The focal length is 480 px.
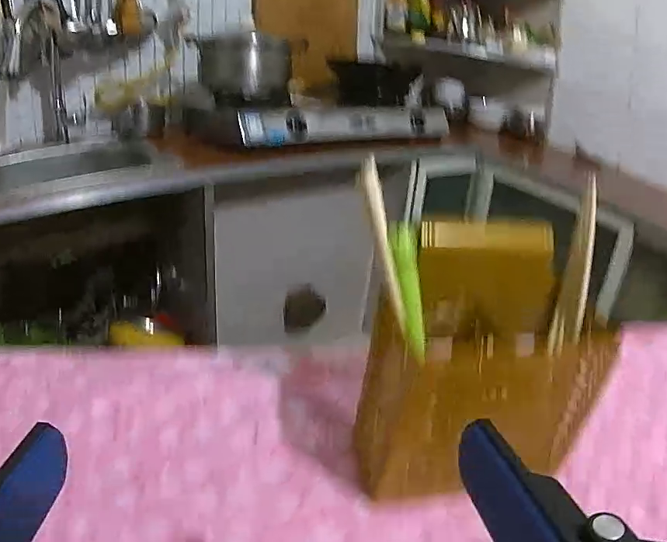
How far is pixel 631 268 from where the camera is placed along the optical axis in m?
1.143

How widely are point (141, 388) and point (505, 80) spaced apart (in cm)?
197.9

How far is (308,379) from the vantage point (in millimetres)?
401

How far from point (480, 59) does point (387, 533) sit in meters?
2.066

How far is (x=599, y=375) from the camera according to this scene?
0.273 m

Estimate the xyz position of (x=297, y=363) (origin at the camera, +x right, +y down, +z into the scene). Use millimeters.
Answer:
(-31, 81, 418)

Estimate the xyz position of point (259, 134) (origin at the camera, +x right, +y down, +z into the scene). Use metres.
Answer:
(-0.157, -0.303, 1.027)

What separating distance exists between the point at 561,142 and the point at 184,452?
6.276ft

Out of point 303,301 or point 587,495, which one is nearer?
point 587,495

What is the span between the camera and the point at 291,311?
51.97 inches

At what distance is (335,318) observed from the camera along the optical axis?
57.38 inches

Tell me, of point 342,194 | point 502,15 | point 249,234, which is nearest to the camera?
point 249,234

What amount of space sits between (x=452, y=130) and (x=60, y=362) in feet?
5.101

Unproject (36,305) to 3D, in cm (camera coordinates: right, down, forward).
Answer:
(-79.6, 8.8, 111.9)

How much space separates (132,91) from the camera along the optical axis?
4.020ft

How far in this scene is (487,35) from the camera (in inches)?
64.06

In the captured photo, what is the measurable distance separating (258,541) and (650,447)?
35.5 centimetres

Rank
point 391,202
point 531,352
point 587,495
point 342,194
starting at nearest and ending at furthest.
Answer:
point 531,352, point 587,495, point 342,194, point 391,202

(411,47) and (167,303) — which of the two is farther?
(411,47)

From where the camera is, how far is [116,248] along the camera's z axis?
945mm

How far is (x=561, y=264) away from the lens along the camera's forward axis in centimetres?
133.4

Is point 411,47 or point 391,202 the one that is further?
point 411,47

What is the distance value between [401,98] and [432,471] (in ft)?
4.351
